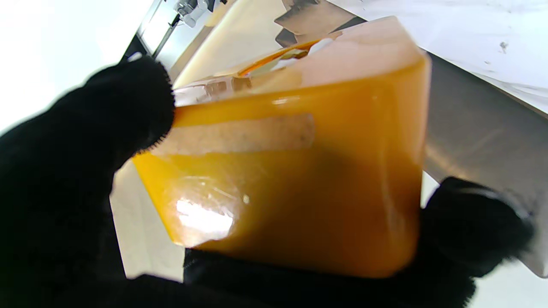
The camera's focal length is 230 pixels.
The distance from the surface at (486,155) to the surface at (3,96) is 60.4 in.
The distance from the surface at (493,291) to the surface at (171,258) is 32.2 in.
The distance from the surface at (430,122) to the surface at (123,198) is 44.7 in.
